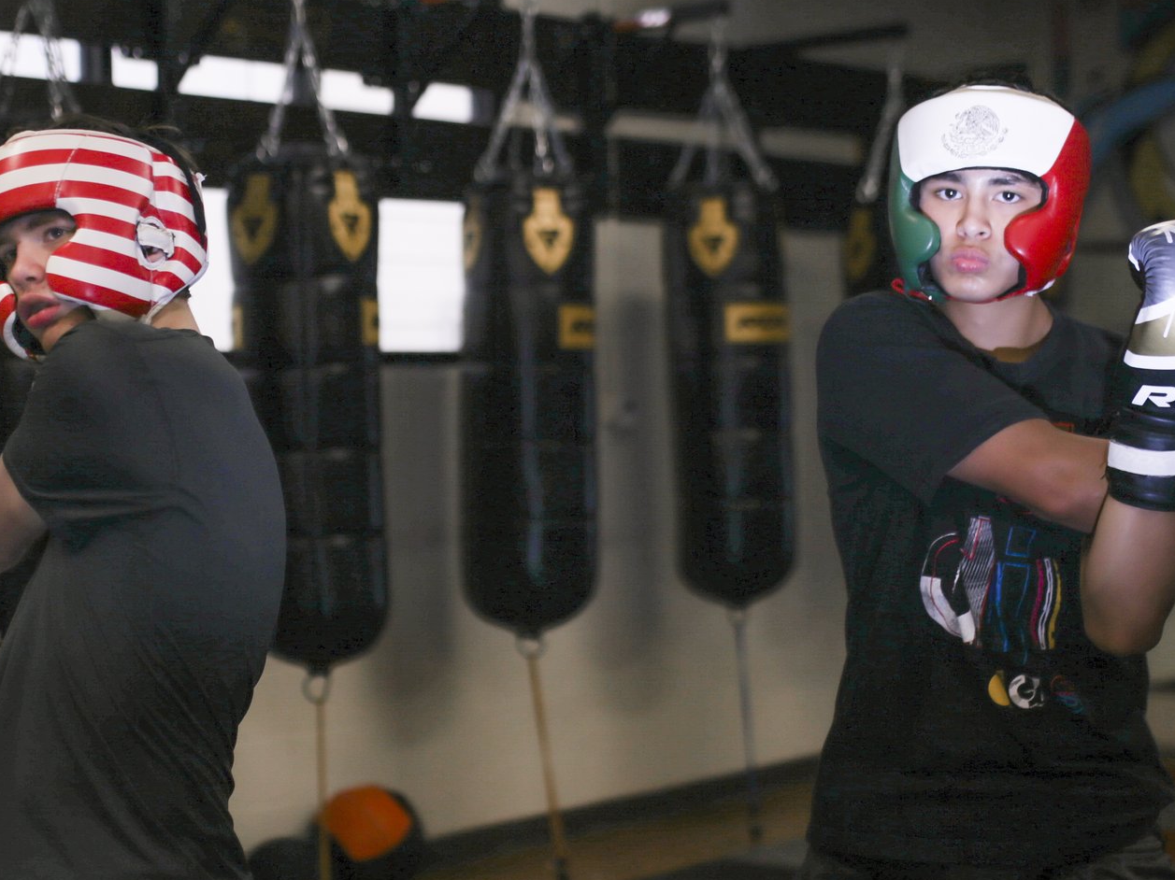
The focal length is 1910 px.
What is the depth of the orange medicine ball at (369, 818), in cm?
504.3
